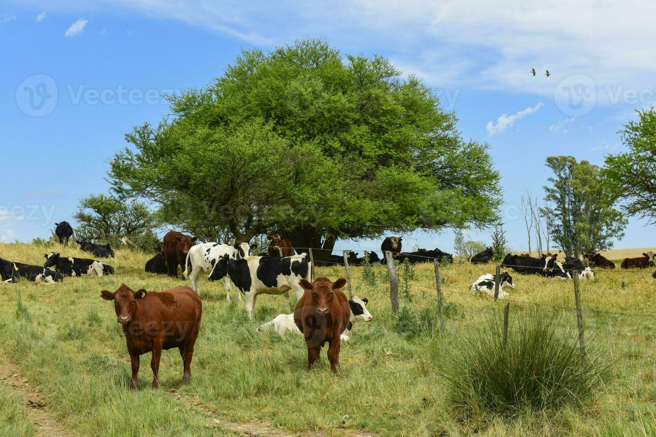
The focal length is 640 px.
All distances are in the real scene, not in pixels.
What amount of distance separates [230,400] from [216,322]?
18.5 feet

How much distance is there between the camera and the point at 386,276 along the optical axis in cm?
2291

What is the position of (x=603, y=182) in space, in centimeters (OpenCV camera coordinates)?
(2107, -277, 4870)

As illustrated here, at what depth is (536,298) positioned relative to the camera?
746 inches

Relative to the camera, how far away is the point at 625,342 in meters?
13.0

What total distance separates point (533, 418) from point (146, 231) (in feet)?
160

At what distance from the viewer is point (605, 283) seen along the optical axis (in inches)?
938

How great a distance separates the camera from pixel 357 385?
30.7 feet

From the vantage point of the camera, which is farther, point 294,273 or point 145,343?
point 294,273

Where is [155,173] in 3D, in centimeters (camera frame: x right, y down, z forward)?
(-751, -195, 2817)

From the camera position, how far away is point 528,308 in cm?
920

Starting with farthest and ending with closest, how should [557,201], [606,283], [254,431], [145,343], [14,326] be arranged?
[557,201]
[606,283]
[14,326]
[145,343]
[254,431]

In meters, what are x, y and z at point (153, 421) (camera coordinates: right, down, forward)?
(-2.10, 2.44, 7.73)

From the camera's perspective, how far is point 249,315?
15.4 meters

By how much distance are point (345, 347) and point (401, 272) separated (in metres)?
13.9

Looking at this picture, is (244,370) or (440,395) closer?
(440,395)

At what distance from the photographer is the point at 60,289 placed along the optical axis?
21557mm

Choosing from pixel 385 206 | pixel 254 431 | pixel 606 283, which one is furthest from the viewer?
pixel 385 206

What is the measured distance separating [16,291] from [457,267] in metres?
17.8

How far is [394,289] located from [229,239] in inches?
614

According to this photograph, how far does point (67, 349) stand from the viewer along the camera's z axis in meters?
13.1

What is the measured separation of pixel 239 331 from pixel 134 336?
13.5 feet
